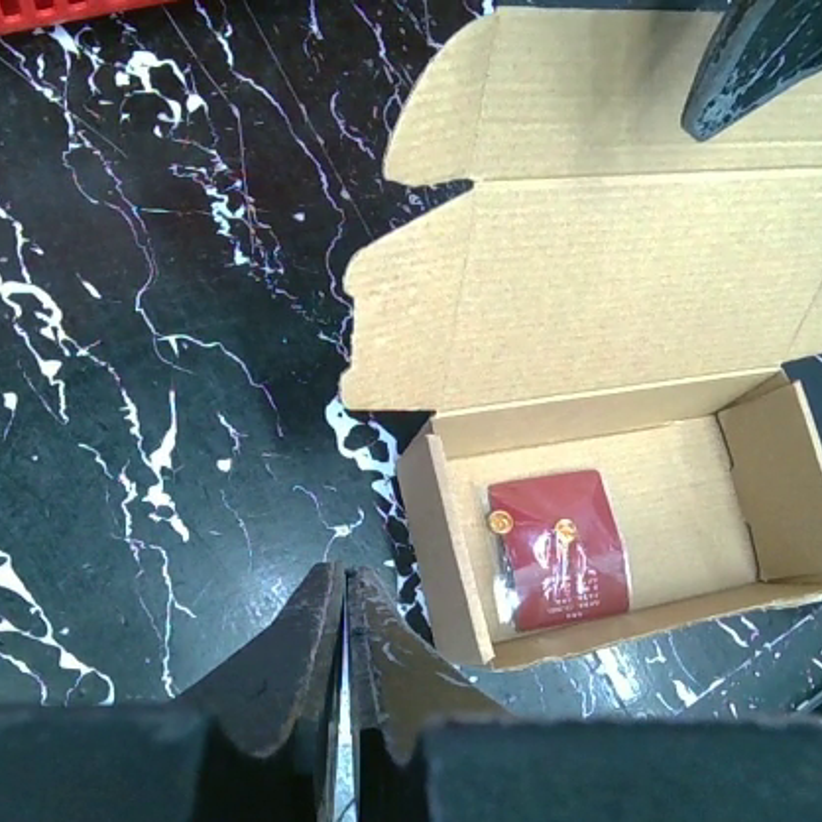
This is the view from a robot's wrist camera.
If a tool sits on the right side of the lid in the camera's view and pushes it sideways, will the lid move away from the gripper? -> no
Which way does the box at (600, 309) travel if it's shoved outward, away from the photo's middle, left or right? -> right
